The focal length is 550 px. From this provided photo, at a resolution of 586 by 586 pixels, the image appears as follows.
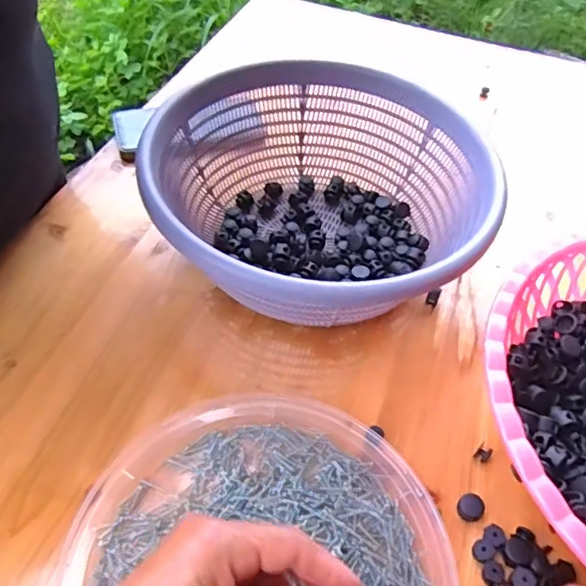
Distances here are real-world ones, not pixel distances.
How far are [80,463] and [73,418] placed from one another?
0.115 feet

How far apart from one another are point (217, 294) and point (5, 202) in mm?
199

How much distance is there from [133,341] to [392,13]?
6.795 ft

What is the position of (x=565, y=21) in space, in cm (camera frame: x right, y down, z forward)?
(111.6, -111.0, 225.8)

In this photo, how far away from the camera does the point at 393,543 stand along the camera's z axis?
356 millimetres

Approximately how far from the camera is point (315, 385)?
44.3 cm

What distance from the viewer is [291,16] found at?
82.1 centimetres

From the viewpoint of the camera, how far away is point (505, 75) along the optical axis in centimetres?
74.1

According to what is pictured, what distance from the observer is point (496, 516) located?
0.378 metres

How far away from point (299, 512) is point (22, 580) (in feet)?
0.583

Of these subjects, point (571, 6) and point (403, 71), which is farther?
point (571, 6)

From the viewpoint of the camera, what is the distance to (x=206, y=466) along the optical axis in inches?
15.14

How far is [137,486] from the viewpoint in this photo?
0.375 m

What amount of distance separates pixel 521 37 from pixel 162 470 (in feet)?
7.726

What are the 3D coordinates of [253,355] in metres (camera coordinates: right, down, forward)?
(-0.033, 0.051, 0.453)

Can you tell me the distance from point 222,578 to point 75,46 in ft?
7.509

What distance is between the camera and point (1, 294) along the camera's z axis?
1.560ft

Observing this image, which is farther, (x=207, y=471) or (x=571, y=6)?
(x=571, y=6)

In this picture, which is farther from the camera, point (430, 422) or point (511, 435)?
point (430, 422)

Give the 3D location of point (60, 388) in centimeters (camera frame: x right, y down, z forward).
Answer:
(-17.9, 7.4, 42.5)

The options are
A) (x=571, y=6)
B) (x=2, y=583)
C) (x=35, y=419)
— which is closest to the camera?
(x=2, y=583)

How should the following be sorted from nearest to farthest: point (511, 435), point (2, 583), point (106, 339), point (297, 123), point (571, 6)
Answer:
point (511, 435) → point (2, 583) → point (106, 339) → point (297, 123) → point (571, 6)

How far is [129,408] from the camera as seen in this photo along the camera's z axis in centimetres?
41.9
